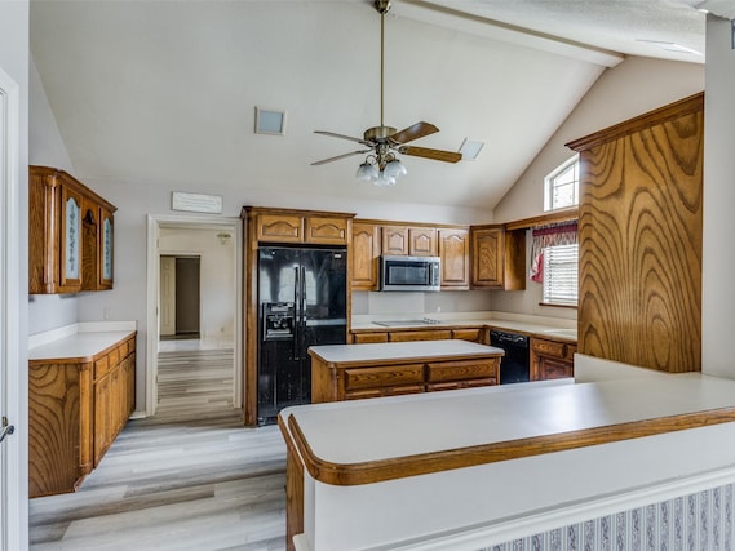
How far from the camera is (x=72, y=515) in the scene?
7.84 feet

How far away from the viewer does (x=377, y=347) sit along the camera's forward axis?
3.19m

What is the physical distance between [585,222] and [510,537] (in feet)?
5.47

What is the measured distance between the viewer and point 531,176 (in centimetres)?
518

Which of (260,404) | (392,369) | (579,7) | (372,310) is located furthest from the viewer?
(372,310)

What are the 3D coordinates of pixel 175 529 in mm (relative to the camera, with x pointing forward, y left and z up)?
(2267, 1115, -1473)

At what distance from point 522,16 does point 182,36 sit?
8.20 ft

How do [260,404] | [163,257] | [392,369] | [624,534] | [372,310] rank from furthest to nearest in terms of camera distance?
[163,257]
[372,310]
[260,404]
[392,369]
[624,534]

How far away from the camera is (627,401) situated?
1307 millimetres

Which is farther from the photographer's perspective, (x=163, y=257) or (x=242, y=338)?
(x=163, y=257)

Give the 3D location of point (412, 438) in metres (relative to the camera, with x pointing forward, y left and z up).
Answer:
(0.99, -0.11, -0.41)

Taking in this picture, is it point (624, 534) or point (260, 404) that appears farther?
point (260, 404)

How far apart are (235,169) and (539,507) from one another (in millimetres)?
4145

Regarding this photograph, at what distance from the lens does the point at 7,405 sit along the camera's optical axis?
1430 millimetres

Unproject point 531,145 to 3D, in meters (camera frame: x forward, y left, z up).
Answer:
(4.87, -1.99, 1.59)

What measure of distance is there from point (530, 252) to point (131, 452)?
490 cm

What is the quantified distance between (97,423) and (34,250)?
1319mm

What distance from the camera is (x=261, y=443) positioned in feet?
11.5

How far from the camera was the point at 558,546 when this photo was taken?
1.12 metres

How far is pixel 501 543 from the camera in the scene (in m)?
1.03

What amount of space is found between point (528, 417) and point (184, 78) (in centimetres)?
367

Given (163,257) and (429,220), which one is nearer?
(429,220)

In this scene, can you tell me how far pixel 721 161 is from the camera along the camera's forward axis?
1559mm
